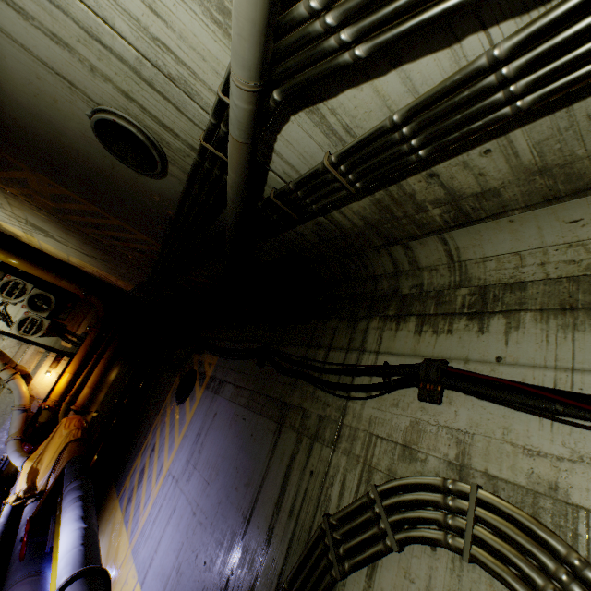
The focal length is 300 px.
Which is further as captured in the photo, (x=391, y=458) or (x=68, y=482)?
(x=68, y=482)

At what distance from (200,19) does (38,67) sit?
2.06 meters

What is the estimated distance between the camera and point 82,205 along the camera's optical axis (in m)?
5.55

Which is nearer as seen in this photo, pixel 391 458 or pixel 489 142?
pixel 489 142

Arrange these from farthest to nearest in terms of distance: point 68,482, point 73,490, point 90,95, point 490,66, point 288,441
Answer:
point 68,482
point 73,490
point 288,441
point 90,95
point 490,66

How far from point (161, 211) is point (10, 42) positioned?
89.2 inches

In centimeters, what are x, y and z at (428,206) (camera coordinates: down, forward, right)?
(-81, 269, 122)

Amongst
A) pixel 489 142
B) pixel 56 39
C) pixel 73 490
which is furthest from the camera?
pixel 73 490

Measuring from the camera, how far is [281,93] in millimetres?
2049

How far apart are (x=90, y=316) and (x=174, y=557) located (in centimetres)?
1039

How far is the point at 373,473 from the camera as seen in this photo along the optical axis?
8.87ft

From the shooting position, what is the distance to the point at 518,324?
241 centimetres

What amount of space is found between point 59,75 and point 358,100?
2.89 meters

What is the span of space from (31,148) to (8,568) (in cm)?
805

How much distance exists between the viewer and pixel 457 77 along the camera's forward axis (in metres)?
1.65

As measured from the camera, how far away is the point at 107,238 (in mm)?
6844

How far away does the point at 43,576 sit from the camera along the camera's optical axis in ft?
18.4

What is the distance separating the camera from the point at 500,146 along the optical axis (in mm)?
2008

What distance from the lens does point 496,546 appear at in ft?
5.99

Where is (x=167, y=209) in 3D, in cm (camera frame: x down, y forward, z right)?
(-131, 450, -195)

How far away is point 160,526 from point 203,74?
6.38 metres

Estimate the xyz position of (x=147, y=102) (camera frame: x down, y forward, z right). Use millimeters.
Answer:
(-1791, 2736, -1372)
